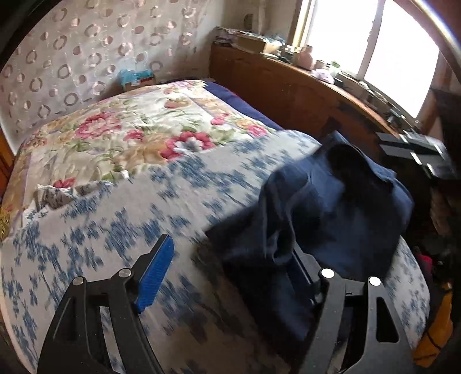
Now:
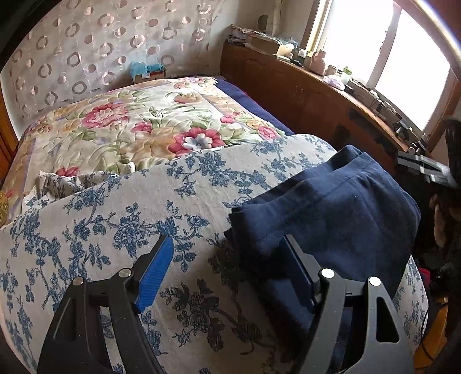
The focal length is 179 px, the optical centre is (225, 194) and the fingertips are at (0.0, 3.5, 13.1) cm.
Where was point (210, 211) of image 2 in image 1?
[191, 211]
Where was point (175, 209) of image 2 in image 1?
[158, 211]
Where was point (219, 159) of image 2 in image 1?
[199, 162]
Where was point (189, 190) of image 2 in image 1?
[170, 192]
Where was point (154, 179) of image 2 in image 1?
[138, 185]
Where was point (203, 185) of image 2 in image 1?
[184, 187]
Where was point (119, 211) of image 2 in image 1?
[109, 217]
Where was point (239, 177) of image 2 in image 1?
[218, 178]
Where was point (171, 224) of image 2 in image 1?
[156, 226]
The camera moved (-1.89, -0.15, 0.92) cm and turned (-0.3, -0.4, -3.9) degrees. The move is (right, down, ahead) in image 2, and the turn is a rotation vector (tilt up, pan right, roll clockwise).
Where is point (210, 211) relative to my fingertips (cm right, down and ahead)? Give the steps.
Same point in image 1: (191, 211)
Lens distortion: small
With the camera's turn undone = (191, 211) rotated by (0.3, 0.4, 3.9) degrees = (191, 208)
Parallax in x = 191 - 210 = -19 px
Pixels from centre = 191 - 225 = -34 px
Depth = (focal length * move right - pixels from centre * move ahead) / parallax = (179 * (-1.89) - (-34) * 0.92) / (-19) = (-338.31 - (-31.28)) / (-19) = -307.03 / (-19) = 16.2 cm
Right of the camera = (x - centre x) * depth / focal length = (210 - 225) * 16.2 / 179 = -1.4 cm
Down from the camera = (y - centre y) * depth / focal length = (211 - 194) * 16.2 / 179 = 1.5 cm
From the fingertips = (right, down, depth) - fingertips = (-1.4, 1.5, 16.2) - (0.0, 3.5, 13.1) = (-1.4, -2.0, 3.1) cm
Would closing now pinch that exact spot? no
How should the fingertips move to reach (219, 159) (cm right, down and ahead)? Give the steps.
Same point in image 1: (199, 162)
Lens distortion: too large to triangulate
Estimated depth: about 19.7 cm
Right of the camera = (x - centre x) * depth / focal length = (219 - 225) * 19.7 / 179 = -0.7 cm
Down from the camera = (y - centre y) * depth / focal length = (159 - 194) * 19.7 / 179 = -3.9 cm
From the fingertips = (right, down, depth) - fingertips = (-0.7, -3.9, 19.7) - (0.0, 3.5, 13.1) = (-0.7, -7.4, 6.6) cm
Would closing now pinch that exact spot? no
